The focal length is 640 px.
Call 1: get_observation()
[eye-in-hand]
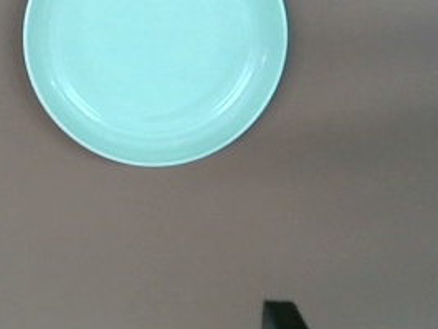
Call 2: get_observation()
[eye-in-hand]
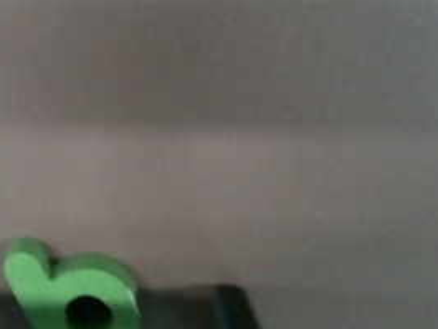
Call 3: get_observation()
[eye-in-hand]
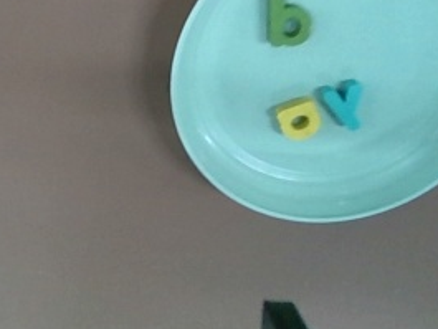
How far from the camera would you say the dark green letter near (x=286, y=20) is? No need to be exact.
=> In camera coordinates, the dark green letter near (x=286, y=20) has a depth of 37cm.
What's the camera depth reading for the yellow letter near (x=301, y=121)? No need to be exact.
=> The range from the camera to the yellow letter near (x=301, y=121) is 41cm.
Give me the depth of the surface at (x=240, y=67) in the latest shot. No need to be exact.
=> The surface at (x=240, y=67) in the latest shot is at a depth of 39cm.
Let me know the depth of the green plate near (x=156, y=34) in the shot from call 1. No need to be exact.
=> Along the camera's viewing axis, the green plate near (x=156, y=34) in the shot from call 1 is 49cm out.
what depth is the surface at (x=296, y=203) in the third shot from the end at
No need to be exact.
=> Relative to the camera, the surface at (x=296, y=203) in the third shot from the end sits at a depth of 56cm.
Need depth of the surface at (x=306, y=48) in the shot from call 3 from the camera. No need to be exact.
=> From where the picture was taken, the surface at (x=306, y=48) in the shot from call 3 is about 39cm away.
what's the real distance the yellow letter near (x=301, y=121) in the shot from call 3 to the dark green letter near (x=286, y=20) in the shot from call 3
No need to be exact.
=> Straight-line distance, the yellow letter near (x=301, y=121) in the shot from call 3 to the dark green letter near (x=286, y=20) in the shot from call 3: 7cm.
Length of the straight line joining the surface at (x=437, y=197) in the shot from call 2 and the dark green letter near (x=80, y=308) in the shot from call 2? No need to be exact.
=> Between the surface at (x=437, y=197) in the shot from call 2 and the dark green letter near (x=80, y=308) in the shot from call 2, the distance is 9cm.
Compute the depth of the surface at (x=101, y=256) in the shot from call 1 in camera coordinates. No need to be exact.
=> The distance between the lens and the surface at (x=101, y=256) in the shot from call 1 is 56cm.
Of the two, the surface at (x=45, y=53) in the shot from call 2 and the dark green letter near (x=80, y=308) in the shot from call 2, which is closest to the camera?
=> Depth-wise, of the surface at (x=45, y=53) in the shot from call 2 and the dark green letter near (x=80, y=308) in the shot from call 2, the nearer is the surface at (x=45, y=53) in the shot from call 2.
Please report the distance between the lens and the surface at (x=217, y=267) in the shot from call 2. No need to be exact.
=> The surface at (x=217, y=267) in the shot from call 2 has a depth from the camera of 15cm.
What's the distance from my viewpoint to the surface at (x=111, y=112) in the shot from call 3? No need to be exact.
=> The surface at (x=111, y=112) in the shot from call 3 has a depth from the camera of 40cm.
